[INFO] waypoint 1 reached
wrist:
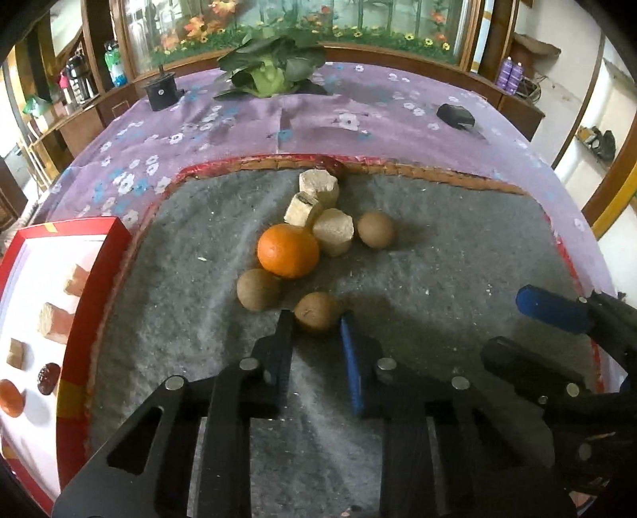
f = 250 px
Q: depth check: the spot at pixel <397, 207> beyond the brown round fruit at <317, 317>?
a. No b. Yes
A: b.
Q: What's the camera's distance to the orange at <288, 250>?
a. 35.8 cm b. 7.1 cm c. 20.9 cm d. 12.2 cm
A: d.
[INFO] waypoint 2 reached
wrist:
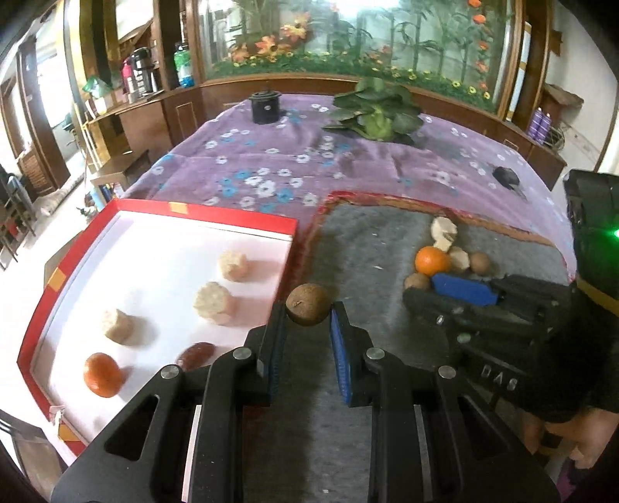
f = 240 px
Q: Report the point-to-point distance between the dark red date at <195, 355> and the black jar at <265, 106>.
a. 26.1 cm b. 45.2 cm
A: b.
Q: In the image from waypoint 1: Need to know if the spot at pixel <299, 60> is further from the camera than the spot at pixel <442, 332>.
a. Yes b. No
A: a.
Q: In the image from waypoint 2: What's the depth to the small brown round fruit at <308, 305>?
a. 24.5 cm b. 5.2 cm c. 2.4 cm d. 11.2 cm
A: d.
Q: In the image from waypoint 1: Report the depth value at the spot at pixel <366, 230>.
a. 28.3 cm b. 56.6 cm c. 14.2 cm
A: c.
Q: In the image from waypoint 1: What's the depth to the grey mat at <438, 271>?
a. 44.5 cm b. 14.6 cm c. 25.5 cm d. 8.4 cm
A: b.
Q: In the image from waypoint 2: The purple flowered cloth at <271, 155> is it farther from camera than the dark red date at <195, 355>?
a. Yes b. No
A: a.
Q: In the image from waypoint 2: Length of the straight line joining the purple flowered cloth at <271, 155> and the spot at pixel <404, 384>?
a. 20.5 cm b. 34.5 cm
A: b.
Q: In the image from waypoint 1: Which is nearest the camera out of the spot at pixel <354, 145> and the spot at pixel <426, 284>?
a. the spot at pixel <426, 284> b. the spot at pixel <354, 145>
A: a.
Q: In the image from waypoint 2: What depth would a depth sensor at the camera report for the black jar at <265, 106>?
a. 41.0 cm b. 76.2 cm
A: a.
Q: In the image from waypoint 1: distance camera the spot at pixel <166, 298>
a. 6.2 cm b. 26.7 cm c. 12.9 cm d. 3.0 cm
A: c.
